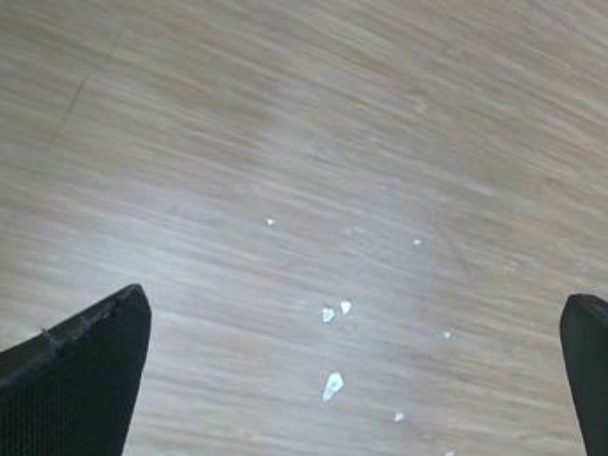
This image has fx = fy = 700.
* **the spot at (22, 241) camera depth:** 31.7 centimeters
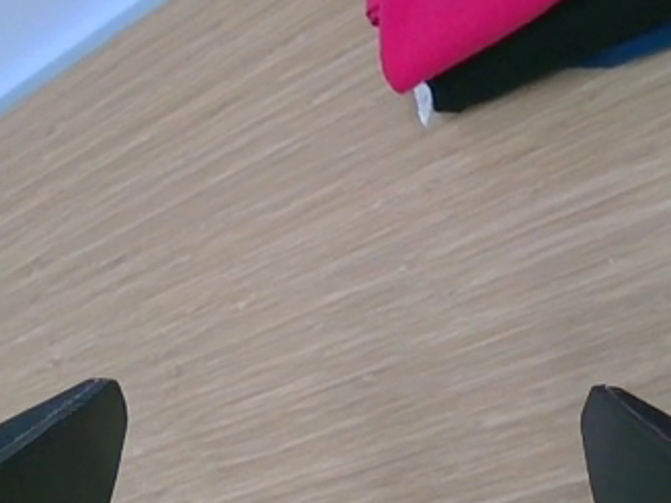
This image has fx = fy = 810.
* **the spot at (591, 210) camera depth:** 35.8 centimeters
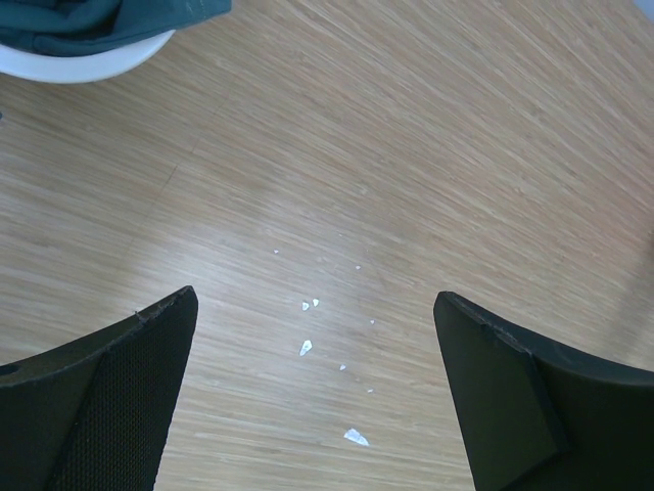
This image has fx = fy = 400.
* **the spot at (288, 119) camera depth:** 33.0 centimeters
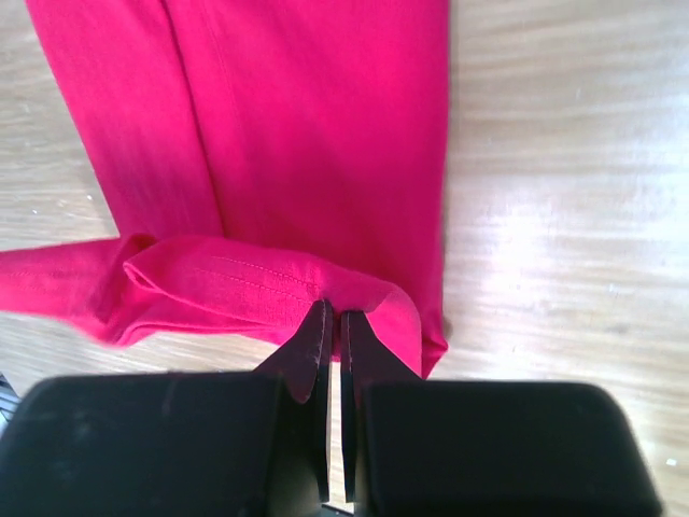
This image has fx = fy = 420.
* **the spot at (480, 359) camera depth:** 24.5 centimeters
